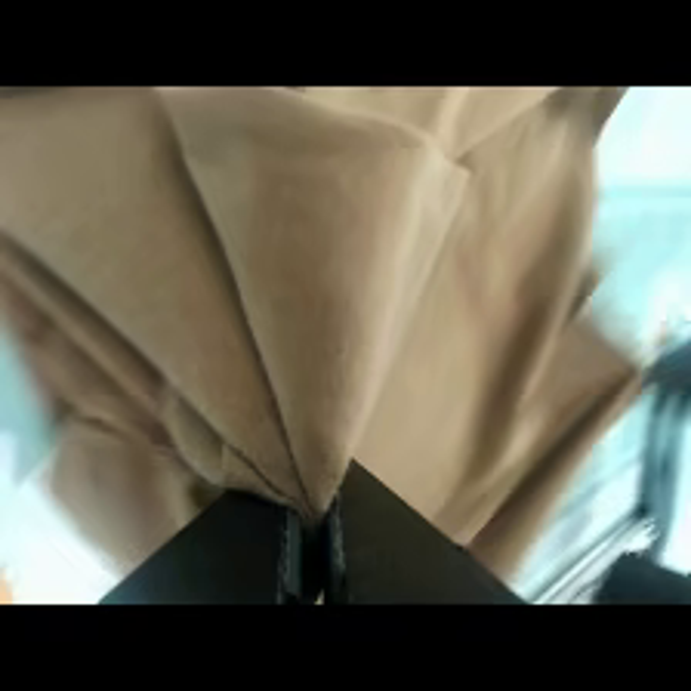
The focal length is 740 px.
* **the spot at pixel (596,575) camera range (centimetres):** 63.6
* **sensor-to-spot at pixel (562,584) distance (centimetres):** 59.5
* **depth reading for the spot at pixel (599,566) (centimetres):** 63.8
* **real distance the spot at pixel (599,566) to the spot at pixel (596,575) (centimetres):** 0.8
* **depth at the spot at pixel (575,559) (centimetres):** 60.4
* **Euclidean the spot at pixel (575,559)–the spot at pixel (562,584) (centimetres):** 2.3
